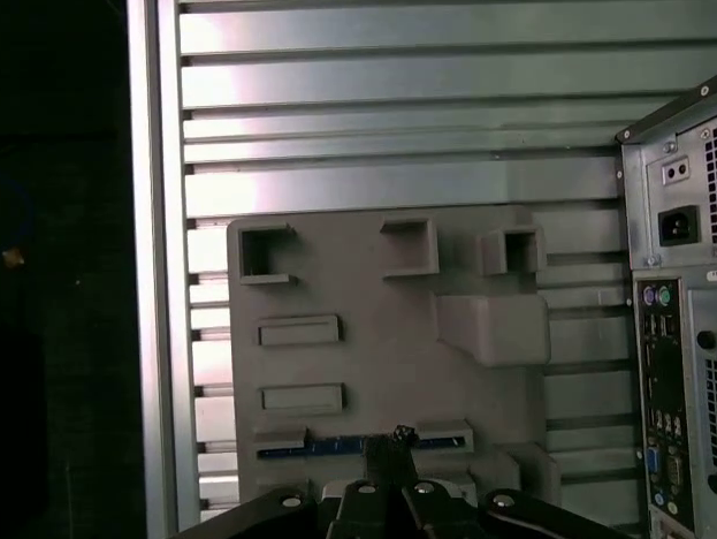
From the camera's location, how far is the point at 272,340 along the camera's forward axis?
12.09 inches

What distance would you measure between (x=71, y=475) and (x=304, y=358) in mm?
1101

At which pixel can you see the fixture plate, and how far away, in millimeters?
[383,354], 317 millimeters

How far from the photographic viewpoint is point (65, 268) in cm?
112.1

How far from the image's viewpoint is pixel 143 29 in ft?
1.087

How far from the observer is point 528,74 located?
0.338 m

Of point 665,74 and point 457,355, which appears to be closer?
point 457,355

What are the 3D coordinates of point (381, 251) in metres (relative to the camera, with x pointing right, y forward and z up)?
(0.016, 0.321, 0.012)

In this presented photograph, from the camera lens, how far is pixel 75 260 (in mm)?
1122

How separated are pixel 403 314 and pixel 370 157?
4.58 inches

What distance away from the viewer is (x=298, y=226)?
0.322m

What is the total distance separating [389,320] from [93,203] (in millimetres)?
1075

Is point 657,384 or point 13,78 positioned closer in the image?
point 657,384

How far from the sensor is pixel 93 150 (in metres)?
1.133

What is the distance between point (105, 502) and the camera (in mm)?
1081

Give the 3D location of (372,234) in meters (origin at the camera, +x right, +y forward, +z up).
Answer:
(0.010, 0.322, 0.024)

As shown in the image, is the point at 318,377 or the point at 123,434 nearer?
the point at 318,377

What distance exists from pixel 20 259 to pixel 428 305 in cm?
119.8
